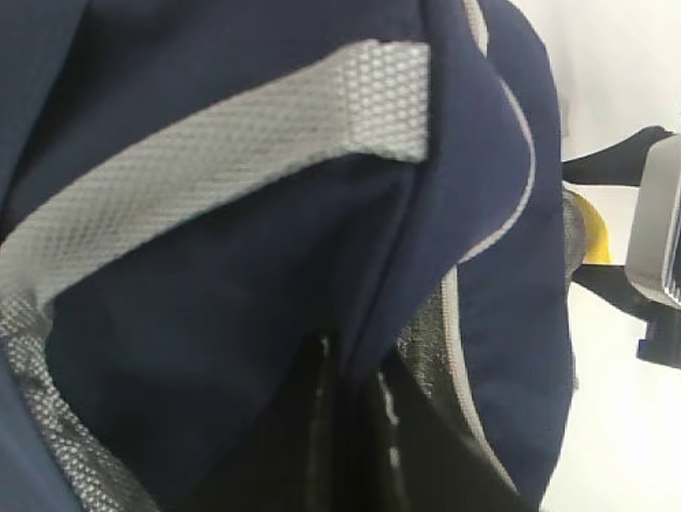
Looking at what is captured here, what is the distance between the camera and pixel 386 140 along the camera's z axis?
0.101 meters

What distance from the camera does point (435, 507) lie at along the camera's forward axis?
2.79 inches

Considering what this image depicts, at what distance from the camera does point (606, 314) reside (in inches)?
16.85

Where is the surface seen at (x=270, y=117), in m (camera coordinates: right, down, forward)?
(-0.011, -0.022, 0.103)

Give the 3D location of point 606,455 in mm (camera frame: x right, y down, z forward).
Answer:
(167, 124, 440)

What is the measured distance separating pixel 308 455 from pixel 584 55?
37.3 centimetres

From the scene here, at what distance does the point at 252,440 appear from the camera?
3.34 inches

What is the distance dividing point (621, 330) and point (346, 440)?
38.1cm

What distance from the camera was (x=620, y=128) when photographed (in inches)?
16.19

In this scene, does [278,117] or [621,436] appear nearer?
[278,117]

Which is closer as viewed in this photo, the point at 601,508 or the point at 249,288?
the point at 249,288

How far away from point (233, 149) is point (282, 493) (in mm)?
54

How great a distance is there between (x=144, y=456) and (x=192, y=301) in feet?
0.115

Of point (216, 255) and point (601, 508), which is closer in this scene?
point (216, 255)

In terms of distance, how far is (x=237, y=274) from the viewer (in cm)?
12.1

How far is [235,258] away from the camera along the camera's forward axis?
12.0cm

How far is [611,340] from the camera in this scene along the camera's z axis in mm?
431

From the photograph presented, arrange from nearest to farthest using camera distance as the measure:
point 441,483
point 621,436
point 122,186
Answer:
point 441,483, point 122,186, point 621,436

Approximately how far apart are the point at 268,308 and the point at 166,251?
21 millimetres

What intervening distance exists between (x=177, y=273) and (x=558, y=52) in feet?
1.078

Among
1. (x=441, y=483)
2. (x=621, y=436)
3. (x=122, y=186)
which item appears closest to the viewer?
(x=441, y=483)

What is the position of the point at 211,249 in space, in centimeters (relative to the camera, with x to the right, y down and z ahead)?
(-2.3, -0.1, 12.0)

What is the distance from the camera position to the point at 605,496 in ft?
1.456
